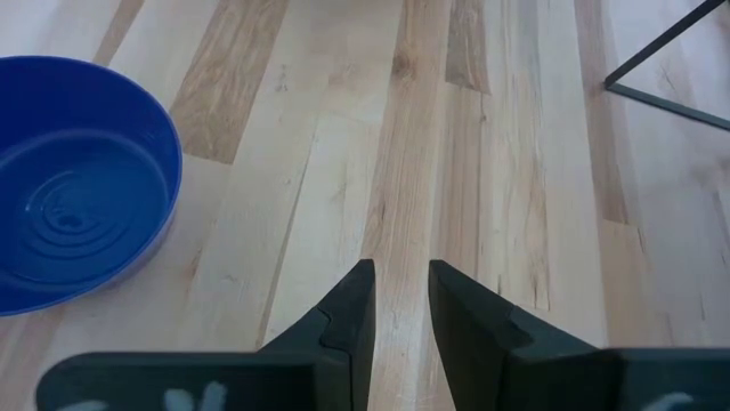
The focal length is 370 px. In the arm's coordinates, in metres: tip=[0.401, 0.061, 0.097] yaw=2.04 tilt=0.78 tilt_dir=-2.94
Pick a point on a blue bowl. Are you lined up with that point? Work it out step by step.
Blue bowl: pixel (92, 159)
Going straight down, the gripper lands at: (337, 310)
Gap right in the picture ~ -0.139 m
Gap up in the picture ~ 0.075 m
Picture right, in the arm's axes = (cos(yaw), sin(yaw)) = (cos(2.04), sin(2.04)) = (-0.452, 0.892)
Picture up, in the arm's axes = (-sin(yaw), cos(yaw)) = (-0.892, -0.452)
Move = gap right * picture right + gap up * picture up = -0.139 * (-0.452, 0.892) + 0.075 * (-0.892, -0.452) = (-0.004, -0.158) m
Goal = tip + move = (0.401, 0.061) + (-0.004, -0.158) = (0.397, -0.097) m
Distance to move = sqrt((-0.004)**2 + (-0.158)**2) = 0.158 m
Lined up (within 0.02 m)? 0.158 >= 0.02, so no
